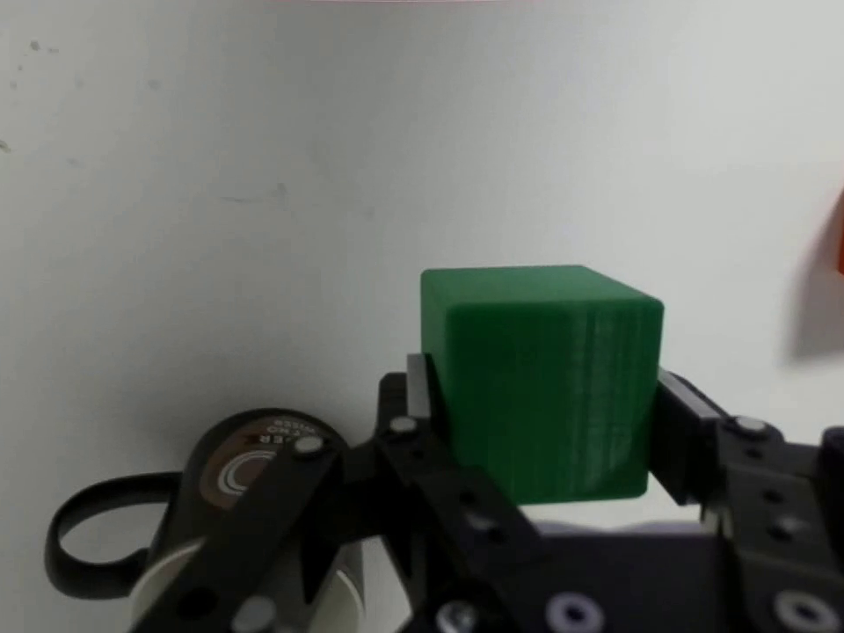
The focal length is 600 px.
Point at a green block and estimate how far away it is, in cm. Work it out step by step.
Position in the image: (541, 335)
Endpoints: (440, 385), (656, 385)
Apparent size = 656 − 440 = 216 px
True size ≈ 5.2 cm
Distance = focal length × true size ÷ apparent size = 600 × 5.2 ÷ 216 = 14.4 cm
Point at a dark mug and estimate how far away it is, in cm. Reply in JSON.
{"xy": [200, 491], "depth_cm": 24.3}
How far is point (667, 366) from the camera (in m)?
0.310
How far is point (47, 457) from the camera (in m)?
0.296
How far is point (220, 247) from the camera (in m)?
0.264
